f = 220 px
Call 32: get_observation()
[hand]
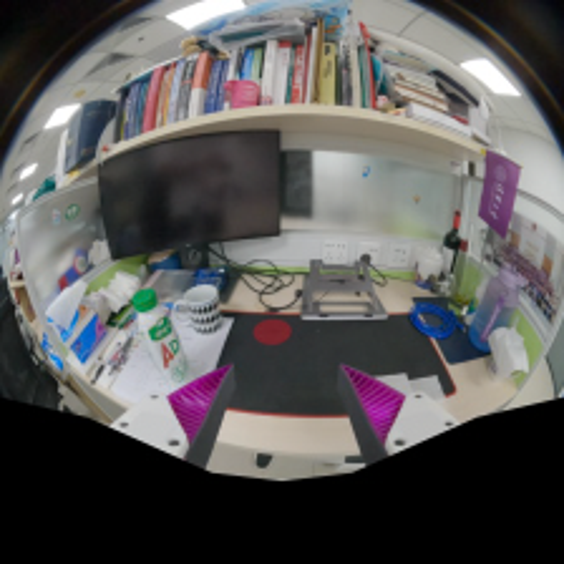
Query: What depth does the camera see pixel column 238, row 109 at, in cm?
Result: About 34.3 centimeters
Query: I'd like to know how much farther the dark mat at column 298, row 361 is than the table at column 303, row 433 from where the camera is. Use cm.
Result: About 14.2 centimeters
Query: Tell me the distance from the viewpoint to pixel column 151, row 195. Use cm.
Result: About 50.3 centimeters
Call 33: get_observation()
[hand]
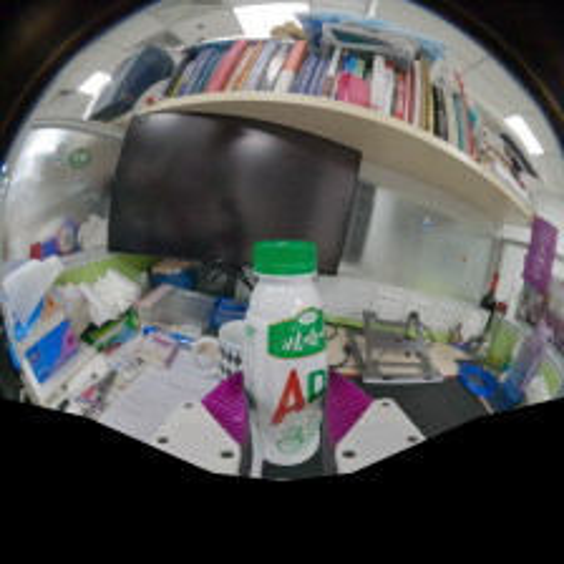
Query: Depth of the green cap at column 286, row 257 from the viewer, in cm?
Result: About 10.0 centimeters
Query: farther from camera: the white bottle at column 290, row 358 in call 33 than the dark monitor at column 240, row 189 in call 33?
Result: No
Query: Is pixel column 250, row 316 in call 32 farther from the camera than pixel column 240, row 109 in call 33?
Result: Yes
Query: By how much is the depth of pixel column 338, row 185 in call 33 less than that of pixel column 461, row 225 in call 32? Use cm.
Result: 10.6 centimeters
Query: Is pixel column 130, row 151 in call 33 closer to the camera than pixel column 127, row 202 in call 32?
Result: Yes
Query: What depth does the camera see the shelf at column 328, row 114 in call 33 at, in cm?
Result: About 30.1 centimeters
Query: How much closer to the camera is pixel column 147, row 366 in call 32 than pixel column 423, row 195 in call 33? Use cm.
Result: 13.3 centimeters
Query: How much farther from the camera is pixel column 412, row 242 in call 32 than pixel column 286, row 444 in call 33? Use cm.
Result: 55.2 centimeters
